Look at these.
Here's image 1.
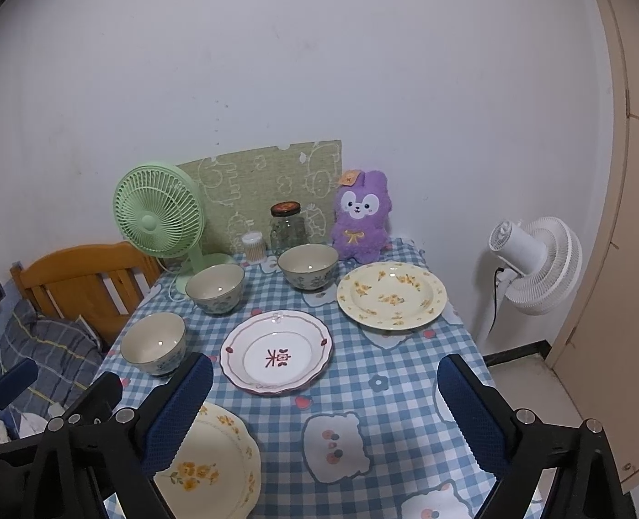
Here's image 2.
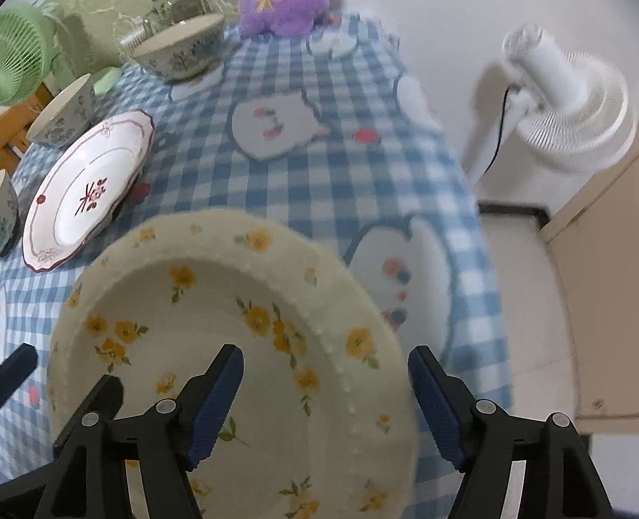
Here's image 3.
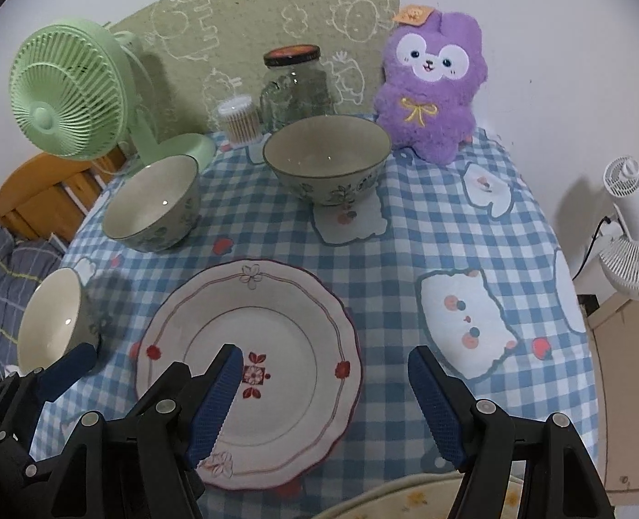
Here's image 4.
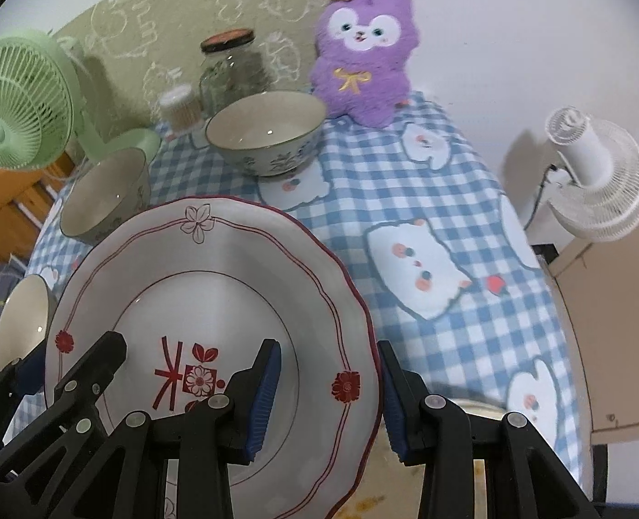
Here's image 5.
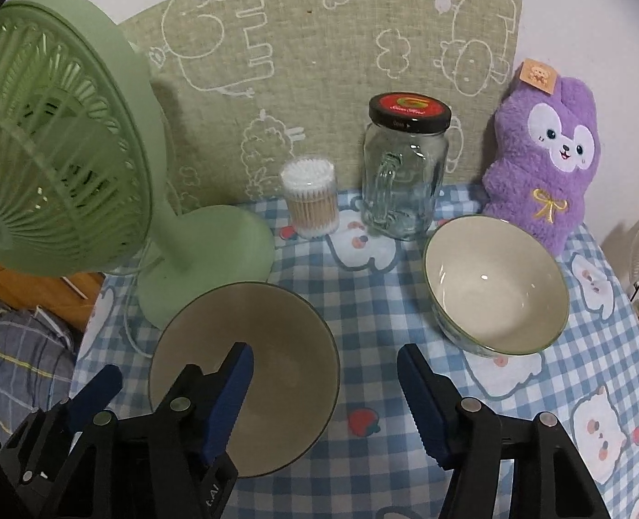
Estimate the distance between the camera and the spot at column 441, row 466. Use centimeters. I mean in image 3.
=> 14.7
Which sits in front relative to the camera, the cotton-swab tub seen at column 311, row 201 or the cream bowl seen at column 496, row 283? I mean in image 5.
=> cream bowl
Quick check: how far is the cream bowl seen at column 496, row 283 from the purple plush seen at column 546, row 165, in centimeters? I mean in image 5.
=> 13.7
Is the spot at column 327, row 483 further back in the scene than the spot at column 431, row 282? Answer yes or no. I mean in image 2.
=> No.
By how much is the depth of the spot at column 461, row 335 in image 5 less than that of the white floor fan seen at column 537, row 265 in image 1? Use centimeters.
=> 42.9
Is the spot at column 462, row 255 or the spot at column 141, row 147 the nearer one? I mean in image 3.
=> spot at column 462, row 255
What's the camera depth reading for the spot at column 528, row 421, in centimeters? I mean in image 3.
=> 6.0
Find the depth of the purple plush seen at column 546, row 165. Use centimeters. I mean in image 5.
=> 20.0
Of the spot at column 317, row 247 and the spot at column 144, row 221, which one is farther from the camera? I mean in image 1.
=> spot at column 317, row 247
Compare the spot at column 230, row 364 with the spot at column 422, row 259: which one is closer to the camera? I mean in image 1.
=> spot at column 230, row 364
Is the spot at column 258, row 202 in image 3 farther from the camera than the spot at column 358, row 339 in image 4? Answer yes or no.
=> Yes.
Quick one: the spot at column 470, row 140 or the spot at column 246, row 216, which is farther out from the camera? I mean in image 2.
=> spot at column 470, row 140
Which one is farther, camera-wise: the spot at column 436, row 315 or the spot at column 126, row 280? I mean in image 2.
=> spot at column 436, row 315
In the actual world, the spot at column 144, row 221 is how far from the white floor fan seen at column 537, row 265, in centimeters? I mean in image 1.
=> 93.3
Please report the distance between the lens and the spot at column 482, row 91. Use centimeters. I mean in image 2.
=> 49.7
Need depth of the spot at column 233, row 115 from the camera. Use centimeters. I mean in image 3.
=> 35.1
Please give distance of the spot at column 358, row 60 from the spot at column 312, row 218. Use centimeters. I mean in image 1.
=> 42.9
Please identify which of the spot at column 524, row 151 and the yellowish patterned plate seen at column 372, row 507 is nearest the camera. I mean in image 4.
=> yellowish patterned plate seen at column 372, row 507
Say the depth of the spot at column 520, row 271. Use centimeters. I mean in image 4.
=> 23.1
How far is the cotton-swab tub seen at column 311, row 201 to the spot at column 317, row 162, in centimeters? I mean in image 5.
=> 4.6
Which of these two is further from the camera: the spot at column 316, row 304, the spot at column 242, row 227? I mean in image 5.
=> spot at column 242, row 227
